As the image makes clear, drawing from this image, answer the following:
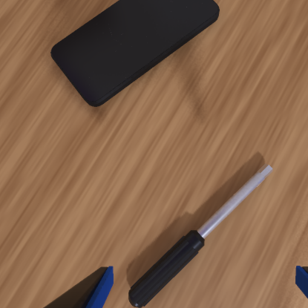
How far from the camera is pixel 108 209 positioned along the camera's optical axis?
7.33 inches

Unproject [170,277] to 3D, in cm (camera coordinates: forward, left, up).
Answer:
(15.9, -1.3, -9.1)

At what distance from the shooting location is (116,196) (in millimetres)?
187

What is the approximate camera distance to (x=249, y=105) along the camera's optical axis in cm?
18.7

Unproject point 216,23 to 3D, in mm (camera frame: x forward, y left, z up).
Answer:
(207, -60, 122)

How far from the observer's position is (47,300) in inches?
7.03

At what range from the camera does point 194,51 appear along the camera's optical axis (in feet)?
0.67

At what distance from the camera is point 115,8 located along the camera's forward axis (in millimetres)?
214

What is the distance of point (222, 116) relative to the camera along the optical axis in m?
0.19

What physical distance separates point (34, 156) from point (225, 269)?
0.18 meters

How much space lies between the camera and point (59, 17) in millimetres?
230

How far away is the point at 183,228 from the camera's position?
0.17m

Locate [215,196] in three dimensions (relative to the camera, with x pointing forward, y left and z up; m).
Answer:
(0.176, -0.051, -0.035)

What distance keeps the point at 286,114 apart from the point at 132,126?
0.13 meters
